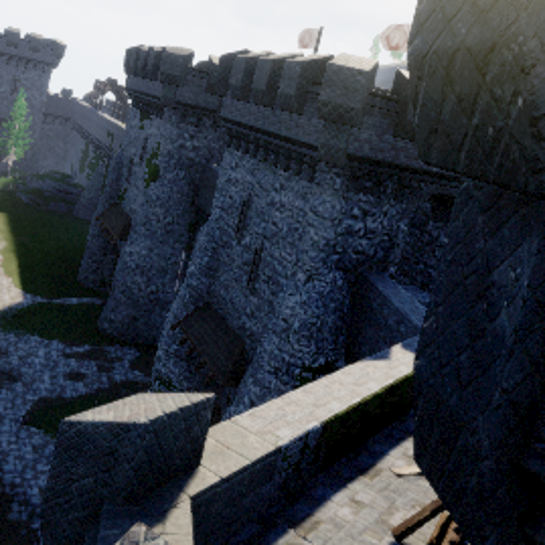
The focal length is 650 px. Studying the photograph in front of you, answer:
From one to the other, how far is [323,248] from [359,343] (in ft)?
10.9

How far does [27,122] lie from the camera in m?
75.5

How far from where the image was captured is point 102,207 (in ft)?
154

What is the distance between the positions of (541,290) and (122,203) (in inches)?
1722

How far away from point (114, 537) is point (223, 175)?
75.0ft

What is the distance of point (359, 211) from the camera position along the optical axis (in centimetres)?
2190

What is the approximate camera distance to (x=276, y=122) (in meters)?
23.7

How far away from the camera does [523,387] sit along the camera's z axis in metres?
3.12

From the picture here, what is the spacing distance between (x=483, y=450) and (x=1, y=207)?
66358mm

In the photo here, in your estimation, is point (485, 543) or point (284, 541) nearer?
point (485, 543)

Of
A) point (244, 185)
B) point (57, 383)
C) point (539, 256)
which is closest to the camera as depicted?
point (539, 256)

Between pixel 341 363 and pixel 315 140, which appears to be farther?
pixel 341 363

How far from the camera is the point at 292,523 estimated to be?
10.1m

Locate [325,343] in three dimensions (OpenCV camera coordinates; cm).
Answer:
(182, 220, 2209)

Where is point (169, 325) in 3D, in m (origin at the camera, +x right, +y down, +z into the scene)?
(-4.56, 2.13, 30.61)

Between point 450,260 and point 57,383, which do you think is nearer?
point 450,260

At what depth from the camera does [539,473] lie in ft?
10.3

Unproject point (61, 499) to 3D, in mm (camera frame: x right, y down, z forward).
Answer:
(-2448, 2588, 8463)

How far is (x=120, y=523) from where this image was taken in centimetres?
767

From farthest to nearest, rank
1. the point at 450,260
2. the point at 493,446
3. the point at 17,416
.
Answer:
the point at 17,416 → the point at 450,260 → the point at 493,446

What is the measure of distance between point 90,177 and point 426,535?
67282 millimetres

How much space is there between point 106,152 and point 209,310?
41413mm

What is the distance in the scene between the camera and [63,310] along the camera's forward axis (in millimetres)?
42443
